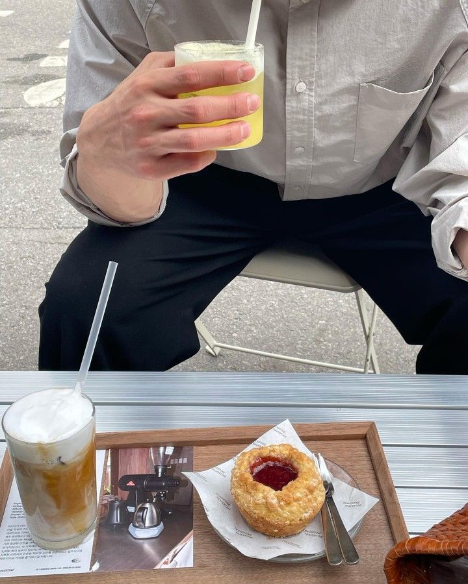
Do you know how wide the white paper napkin is? I need it in cm.
=> 14.2
Quick check: width of the white straw at pixel (95, 326)? I need it in cm.
=> 0.7
